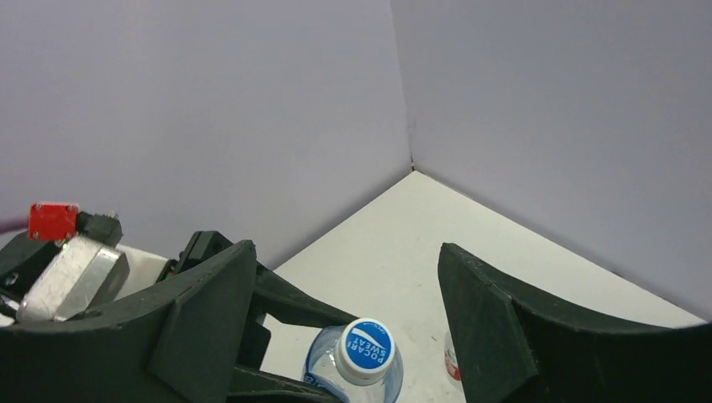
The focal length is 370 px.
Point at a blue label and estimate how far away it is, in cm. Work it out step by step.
Position in the image: (367, 339)
Edge pixels: (352, 328), (384, 361)
Span in pixels = sqrt((384 - 352)**2 + (361 - 328)**2) = 46 px
True span ~ 2.4 cm
Distance from the camera = focal length * true span / span in pixels = 370 * 2.4 / 46 = 19.3 cm
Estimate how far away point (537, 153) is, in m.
0.71
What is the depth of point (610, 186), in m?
0.63
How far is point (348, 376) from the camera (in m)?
0.20
